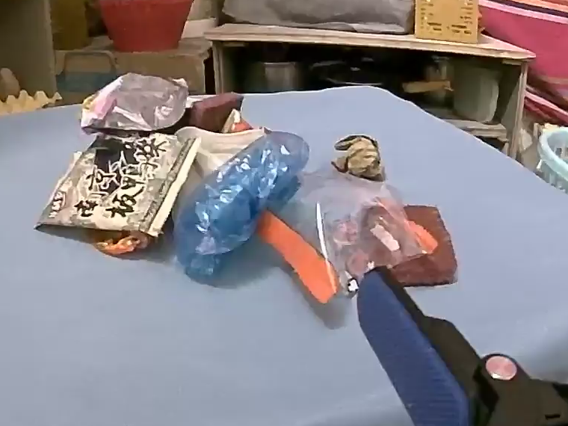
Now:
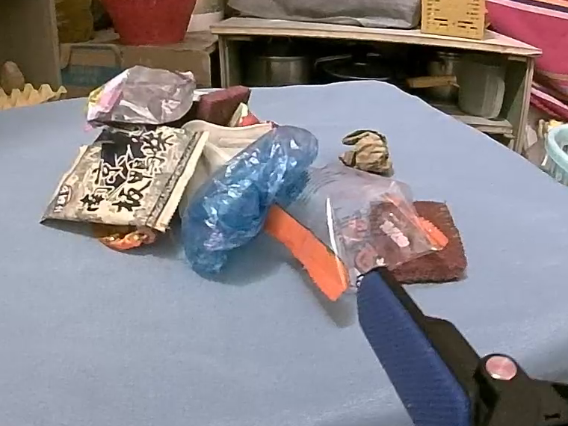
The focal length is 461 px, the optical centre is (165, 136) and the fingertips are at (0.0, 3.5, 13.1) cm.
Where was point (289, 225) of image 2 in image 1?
[279, 230]
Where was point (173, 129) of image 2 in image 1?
[165, 136]
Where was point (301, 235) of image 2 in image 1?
[292, 239]
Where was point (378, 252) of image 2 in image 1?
[369, 256]
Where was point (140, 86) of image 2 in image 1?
[133, 93]
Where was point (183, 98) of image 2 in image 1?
[176, 104]
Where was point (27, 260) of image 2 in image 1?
[22, 265]
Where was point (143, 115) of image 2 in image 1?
[136, 122]
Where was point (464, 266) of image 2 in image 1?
[454, 269]
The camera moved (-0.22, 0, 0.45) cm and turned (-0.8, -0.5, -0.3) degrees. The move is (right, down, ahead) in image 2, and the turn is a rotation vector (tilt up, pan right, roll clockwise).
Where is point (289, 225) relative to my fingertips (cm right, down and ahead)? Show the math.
Same point in image 1: (279, 230)
Lens distortion: small
Without the rotation = (279, 230) rotated by (0.8, 0.5, 0.3) degrees = (282, 224)
Shift in x = 282 − 289 = -7 px, too small to triangulate
Depth by eye ≈ 26.6 cm
Right of the camera ≈ 7.4 cm
Down from the camera ≈ 5.3 cm
From the fingertips = (right, down, depth) − fingertips = (7.4, 5.3, 26.6) − (0.0, 3.5, 13.1) = (7.4, 1.8, 13.5) cm
Would the fingertips close on that exact spot? no
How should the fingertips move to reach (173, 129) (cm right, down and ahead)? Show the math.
Same point in image 1: (165, 136)
Lens distortion: small
Without the rotation = (165, 136) rotated by (0.8, 0.5, 0.3) degrees = (169, 130)
Shift in x = 169 − 173 = -4 px, too small to triangulate
Depth by eye ≈ 36.8 cm
Right of the camera = (x − centre x) × depth / focal length = (173 − 165) × 36.8 / 461 = 0.6 cm
Down from the camera = (y − centre y) × depth / focal length = (129 − 136) × 36.8 / 461 = -0.6 cm
From the fingertips = (right, down, depth) − fingertips = (0.6, -0.6, 36.8) − (0.0, 3.5, 13.1) = (0.6, -4.1, 23.7) cm
Would the fingertips close on that exact spot? no
